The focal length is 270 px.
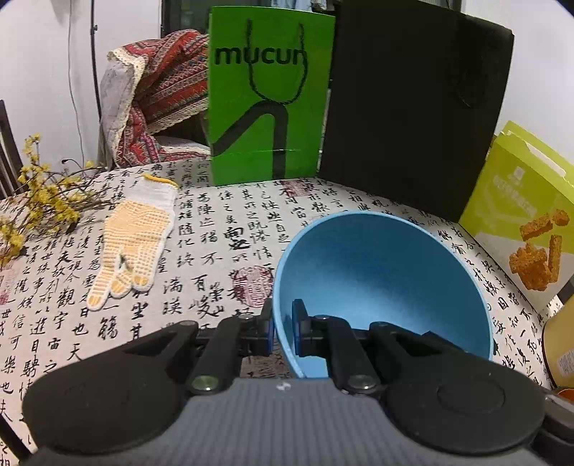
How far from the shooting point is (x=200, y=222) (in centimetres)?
34.1

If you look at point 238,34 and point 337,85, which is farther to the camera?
point 337,85

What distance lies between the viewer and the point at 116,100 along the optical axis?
2.005ft

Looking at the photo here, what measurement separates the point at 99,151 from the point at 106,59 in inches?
26.91

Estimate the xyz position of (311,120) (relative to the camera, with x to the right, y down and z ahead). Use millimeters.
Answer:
(42, -180, 383)

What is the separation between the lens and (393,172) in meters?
0.39

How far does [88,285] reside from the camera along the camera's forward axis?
0.24 m

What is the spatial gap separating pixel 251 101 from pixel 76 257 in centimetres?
31.8

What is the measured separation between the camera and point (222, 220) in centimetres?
34.8

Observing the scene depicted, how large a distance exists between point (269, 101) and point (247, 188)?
136mm

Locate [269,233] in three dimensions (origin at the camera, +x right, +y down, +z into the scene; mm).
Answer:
(-19, -7, 334)

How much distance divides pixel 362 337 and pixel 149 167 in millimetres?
485

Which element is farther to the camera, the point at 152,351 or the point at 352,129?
the point at 352,129

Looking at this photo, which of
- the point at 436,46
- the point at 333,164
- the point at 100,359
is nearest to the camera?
the point at 100,359

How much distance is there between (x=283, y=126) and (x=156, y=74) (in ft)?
1.97

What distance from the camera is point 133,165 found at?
2.115ft

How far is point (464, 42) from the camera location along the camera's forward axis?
0.22 meters

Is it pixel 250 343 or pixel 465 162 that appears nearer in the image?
pixel 250 343

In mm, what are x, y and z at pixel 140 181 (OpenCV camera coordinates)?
(-215, -85, 353)

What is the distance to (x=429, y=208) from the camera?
0.40m

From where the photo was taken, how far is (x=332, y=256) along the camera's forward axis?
201 mm

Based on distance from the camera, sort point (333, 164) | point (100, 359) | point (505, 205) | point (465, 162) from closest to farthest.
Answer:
point (100, 359) < point (505, 205) < point (465, 162) < point (333, 164)

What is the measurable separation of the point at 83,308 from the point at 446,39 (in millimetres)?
552
